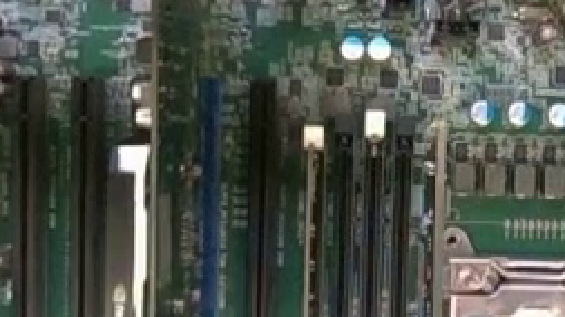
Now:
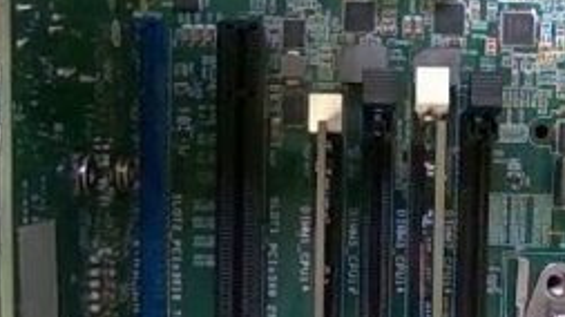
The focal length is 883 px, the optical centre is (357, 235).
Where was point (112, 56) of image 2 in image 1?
[194, 104]
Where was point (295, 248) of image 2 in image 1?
[295, 217]
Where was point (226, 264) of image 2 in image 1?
[254, 225]
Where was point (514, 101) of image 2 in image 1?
[427, 130]
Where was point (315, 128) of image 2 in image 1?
[307, 146]
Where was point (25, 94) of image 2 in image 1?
[161, 128]
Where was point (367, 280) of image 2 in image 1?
[338, 236]
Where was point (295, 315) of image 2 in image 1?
[294, 257]
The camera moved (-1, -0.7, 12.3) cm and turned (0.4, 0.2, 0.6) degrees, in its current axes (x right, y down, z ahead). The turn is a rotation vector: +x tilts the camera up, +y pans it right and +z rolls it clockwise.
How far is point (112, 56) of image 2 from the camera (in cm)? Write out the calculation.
In image 1: (194, 104)
Lens distortion: small
Corrected for the turn = (194, 104) rotated by (-0.4, -0.2, -0.6) degrees = (190, 112)
Disparity in x = 190 - 112 = 78 px
Pixels from centre = 190 - 357 = -167 px
Depth = (focal length * move right - pixels from centre * move ahead) / disparity = (883 * (-1) - (-167) * 12.3) / 78 = (-883 - (-2054.1)) / 78 = 1171.1 / 78 = 15.0 cm
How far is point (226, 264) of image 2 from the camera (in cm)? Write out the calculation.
In image 1: (254, 225)
Lens distortion: small
Corrected for the turn = (254, 225) rotated by (-0.4, -0.2, -0.6) degrees = (251, 232)
Disparity in y = 232 - 264 = -32 px
Pixels from centre = 232 - 235 = -3 px
Depth = (focal length * move down - pixels from centre * move ahead) / disparity = (883 * (-0.7) - (-3) * 12.3) / (-32) = (-618.1 - (-36.9)) / (-32) = -581.2 / (-32) = 18.2 cm
